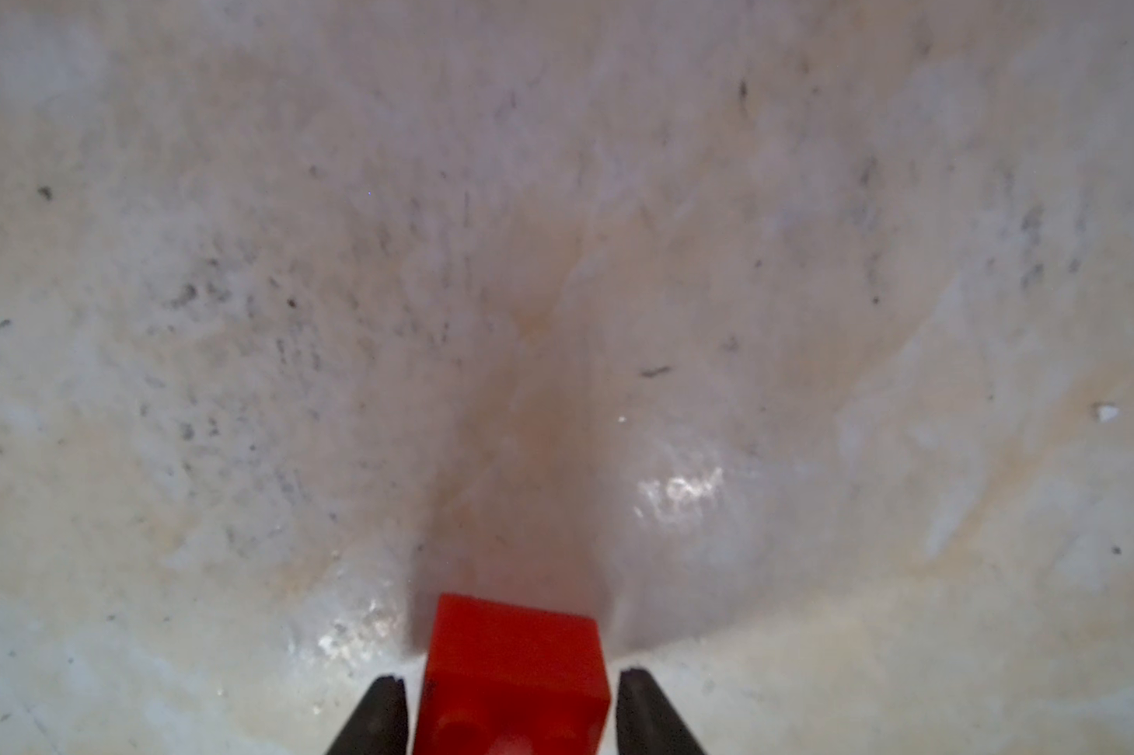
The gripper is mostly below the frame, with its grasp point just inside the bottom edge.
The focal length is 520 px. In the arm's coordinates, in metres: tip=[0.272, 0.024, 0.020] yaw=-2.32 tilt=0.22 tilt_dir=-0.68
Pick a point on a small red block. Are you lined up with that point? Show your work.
Small red block: at (514, 658)
Where the gripper would land: (507, 721)
Offset right in the picture ≈ 0.001 m
Offset up in the picture ≈ 0.013 m
Picture right, in the arm's axes = (cos(yaw), sin(yaw)) = (cos(-2.32), sin(-2.32)) = (-0.681, -0.732)
Picture up, in the arm's axes = (-sin(yaw), cos(yaw)) = (0.732, -0.681)
Move = offset right × picture right + offset up × picture up = 0.001 × (-0.681, -0.732) + 0.013 × (0.732, -0.681) = (0.009, -0.010) m
Goal = tip + move = (0.272, 0.024) + (0.009, -0.010) = (0.281, 0.014) m
Distance to move = √(0.009² + (-0.010)²) = 0.013 m
Lined up (within 0.02 m)? 0.013 < 0.02, so yes
